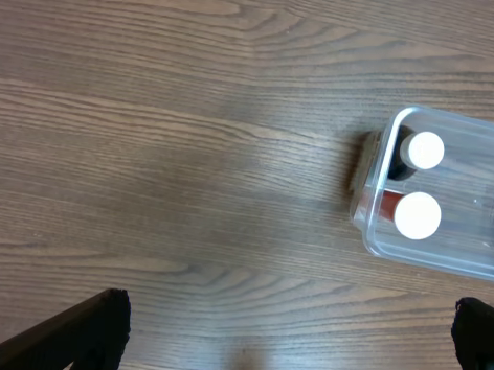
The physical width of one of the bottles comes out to 3.3 cm.
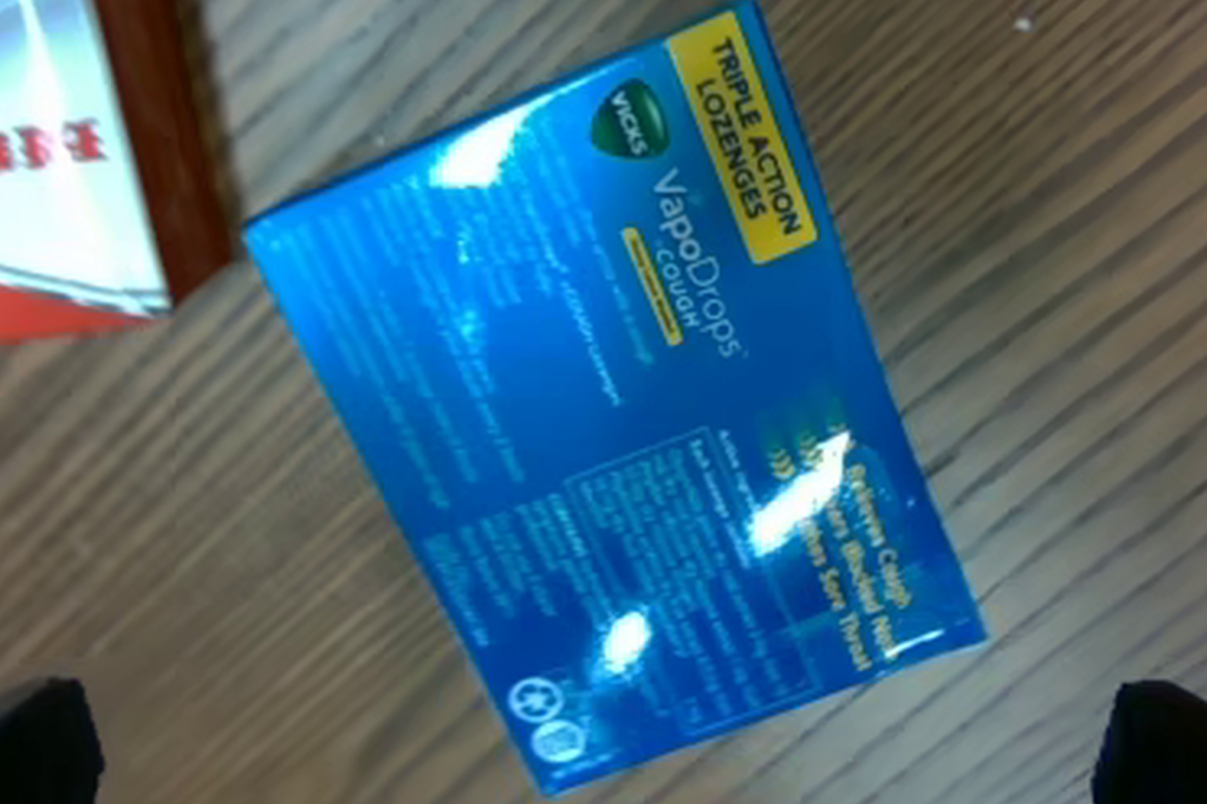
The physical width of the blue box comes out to 8.0 cm.
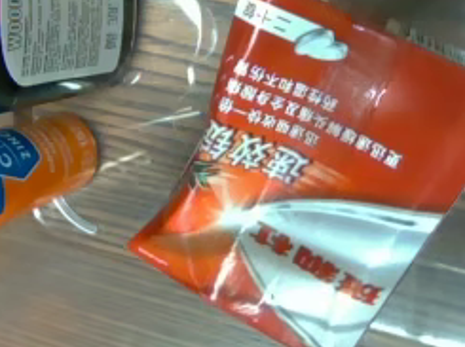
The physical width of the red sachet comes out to 6.0 cm.
